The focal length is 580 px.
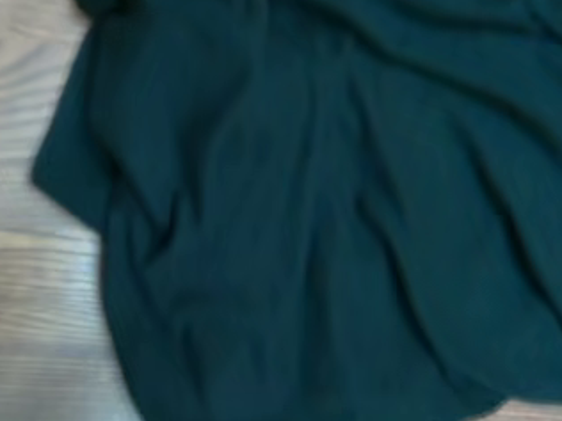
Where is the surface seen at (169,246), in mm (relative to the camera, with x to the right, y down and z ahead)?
(-69, 22, 350)

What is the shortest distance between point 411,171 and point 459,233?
0.055 metres

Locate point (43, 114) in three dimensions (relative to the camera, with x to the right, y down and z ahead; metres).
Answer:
(-0.150, -0.062, 0.351)

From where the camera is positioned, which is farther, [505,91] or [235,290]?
[505,91]

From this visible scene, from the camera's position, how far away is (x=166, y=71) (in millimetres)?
323

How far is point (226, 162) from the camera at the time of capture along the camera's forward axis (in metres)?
0.359

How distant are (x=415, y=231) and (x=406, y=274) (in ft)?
0.102

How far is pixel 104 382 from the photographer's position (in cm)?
35.0

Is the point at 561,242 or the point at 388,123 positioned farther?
the point at 561,242

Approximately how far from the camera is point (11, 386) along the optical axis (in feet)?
1.087

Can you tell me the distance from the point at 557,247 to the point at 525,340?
0.231 ft

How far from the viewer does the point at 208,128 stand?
1.110 feet

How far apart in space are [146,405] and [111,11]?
0.242m

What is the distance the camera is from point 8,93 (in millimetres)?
345

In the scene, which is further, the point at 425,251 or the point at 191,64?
the point at 425,251

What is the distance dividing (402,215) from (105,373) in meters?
0.226

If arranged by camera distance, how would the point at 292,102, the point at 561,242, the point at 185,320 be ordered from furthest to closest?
the point at 561,242 > the point at 292,102 > the point at 185,320

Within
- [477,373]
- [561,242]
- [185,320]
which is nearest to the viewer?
[185,320]

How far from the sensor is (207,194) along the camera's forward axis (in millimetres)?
353

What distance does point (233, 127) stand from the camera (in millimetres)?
353

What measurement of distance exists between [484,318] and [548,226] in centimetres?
8.3

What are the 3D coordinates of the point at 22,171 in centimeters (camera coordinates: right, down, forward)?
(-16.2, -2.5, 34.4)

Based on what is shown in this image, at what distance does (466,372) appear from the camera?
413 mm
